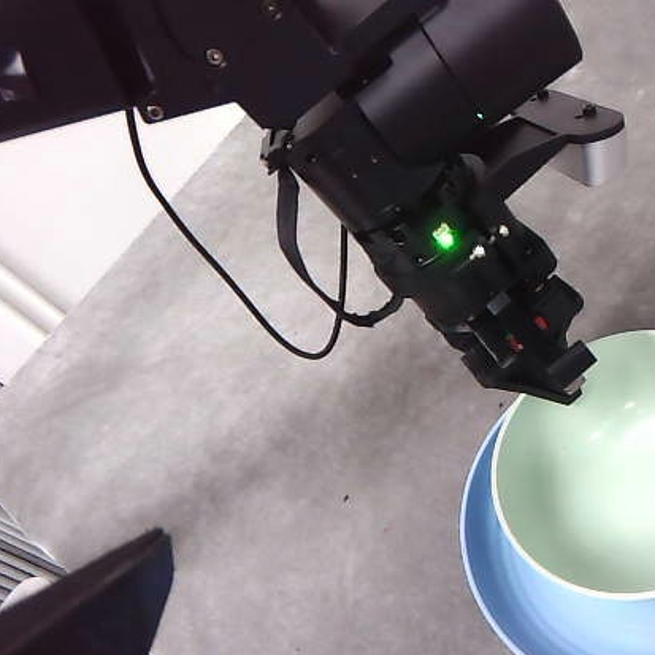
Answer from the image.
Operator: If you cut the picture in two and binned the half without the green bowl at (609, 482), which half, left or right, did you bin? Format: JSON
Robot: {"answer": "left"}
Operator: Would the blue plate at (635, 654) have to move leftward in the picture to reach its centre? Format: JSON
Robot: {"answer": "yes"}
